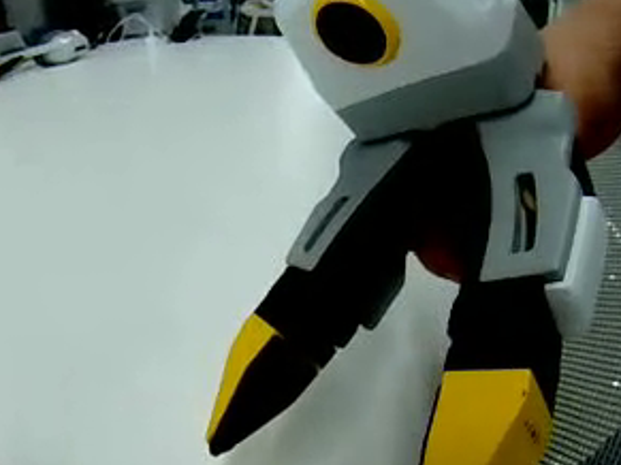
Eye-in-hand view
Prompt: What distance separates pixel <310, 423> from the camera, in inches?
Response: 7.1 inches

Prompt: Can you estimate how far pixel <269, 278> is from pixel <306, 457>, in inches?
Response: 4.7 inches

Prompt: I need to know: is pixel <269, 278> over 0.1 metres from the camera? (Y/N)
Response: Y

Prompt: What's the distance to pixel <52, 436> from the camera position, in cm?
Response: 15.1 centimetres

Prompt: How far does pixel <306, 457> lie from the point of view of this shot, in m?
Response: 0.164 metres

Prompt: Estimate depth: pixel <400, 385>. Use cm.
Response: 20.5 centimetres

